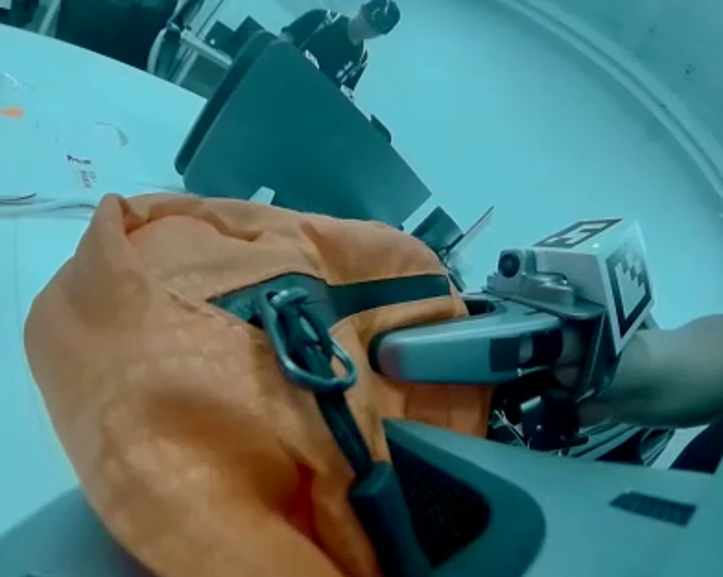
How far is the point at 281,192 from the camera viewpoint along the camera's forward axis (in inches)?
18.44

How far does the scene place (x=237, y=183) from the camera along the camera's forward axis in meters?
0.387

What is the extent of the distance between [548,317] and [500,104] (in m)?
2.453

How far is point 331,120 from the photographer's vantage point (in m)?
0.393

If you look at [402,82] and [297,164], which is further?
[402,82]

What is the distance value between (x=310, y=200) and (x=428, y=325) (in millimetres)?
461

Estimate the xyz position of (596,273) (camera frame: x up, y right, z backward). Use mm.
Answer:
(8, 135, -133)

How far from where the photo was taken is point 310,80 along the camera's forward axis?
311 mm

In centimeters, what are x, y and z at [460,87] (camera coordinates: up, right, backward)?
(164.8, 81.8, -192.2)

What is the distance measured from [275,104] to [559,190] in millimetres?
2209

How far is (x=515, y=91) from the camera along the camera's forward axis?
177.3 centimetres

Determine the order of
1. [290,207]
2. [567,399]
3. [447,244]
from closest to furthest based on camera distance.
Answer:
[567,399], [290,207], [447,244]

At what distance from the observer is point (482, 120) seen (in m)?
1.902

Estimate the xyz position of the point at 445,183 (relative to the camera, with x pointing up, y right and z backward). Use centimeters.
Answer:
(82.5, 66.1, -206.1)

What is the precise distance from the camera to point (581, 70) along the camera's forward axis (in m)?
1.543

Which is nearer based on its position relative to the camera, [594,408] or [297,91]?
[594,408]

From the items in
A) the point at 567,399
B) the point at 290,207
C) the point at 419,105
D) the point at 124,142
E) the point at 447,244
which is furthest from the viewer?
the point at 419,105

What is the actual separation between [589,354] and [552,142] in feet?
7.770

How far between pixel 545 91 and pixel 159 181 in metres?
2.614

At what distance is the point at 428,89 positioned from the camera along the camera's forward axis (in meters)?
2.012

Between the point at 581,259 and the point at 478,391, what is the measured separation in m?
0.102

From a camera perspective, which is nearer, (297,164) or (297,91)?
(297,91)

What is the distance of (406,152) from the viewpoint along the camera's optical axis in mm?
2137
